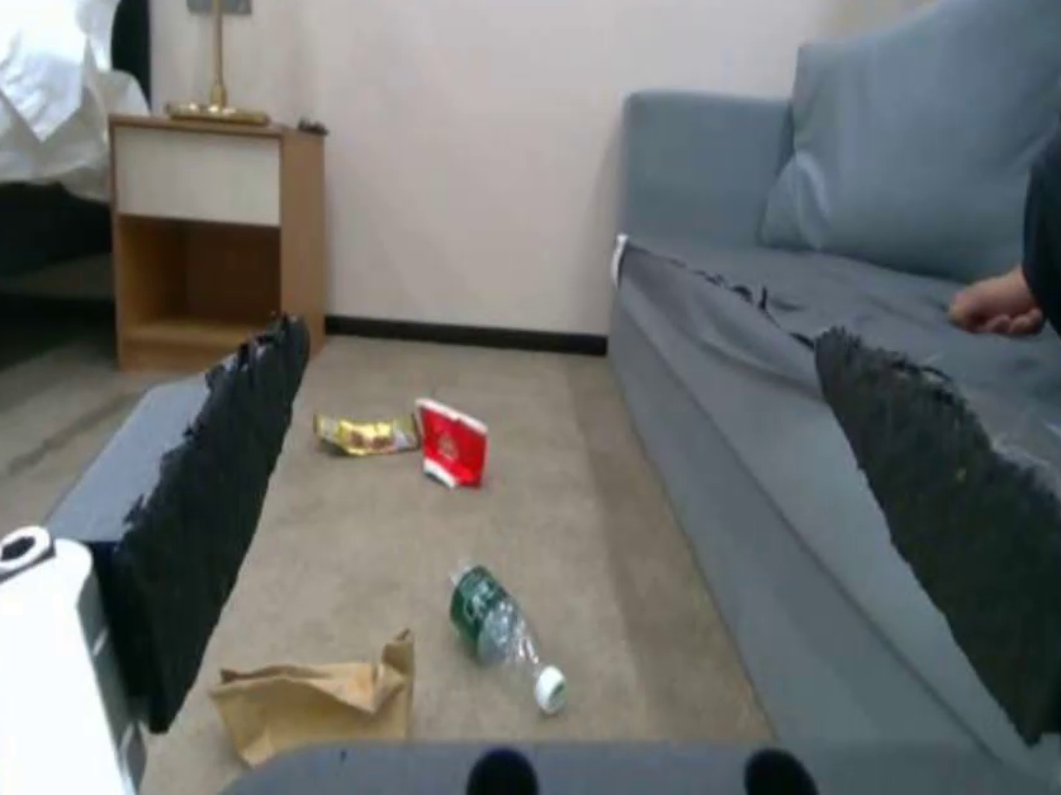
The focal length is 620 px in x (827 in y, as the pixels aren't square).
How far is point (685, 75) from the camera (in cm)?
174.2
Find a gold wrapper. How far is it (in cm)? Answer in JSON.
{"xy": [365, 434], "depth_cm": 119.0}
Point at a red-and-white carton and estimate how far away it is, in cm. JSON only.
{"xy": [451, 441], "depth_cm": 108.9}
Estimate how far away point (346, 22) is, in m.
1.720
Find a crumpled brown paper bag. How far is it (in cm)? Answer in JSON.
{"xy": [315, 695], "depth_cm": 56.1}
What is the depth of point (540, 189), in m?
1.785
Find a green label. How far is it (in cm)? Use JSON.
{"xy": [474, 602], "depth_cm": 69.3}
